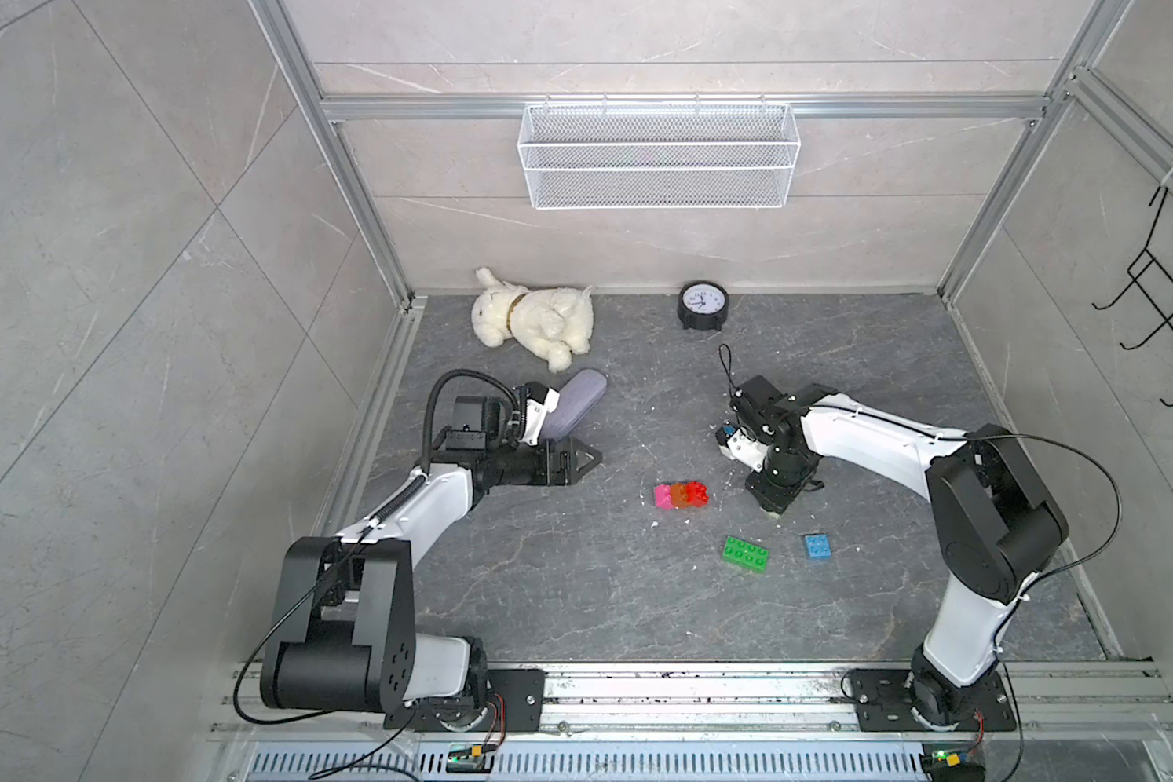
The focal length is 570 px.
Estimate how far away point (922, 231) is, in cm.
114.7
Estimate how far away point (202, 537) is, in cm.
72.9
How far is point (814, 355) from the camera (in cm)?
113.0
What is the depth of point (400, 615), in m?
0.452
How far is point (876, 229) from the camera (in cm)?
115.4
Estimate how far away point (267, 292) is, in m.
0.842
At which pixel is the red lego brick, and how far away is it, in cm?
(696, 494), 90.8 cm
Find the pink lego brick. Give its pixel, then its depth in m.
(662, 496), 0.903 m
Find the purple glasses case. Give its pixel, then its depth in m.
(579, 390), 1.037 m
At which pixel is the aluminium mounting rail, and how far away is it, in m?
(608, 723), 0.744 m
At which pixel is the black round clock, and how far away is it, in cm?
(703, 305), 117.4 cm
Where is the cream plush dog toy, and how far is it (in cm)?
(553, 323), 103.2 cm
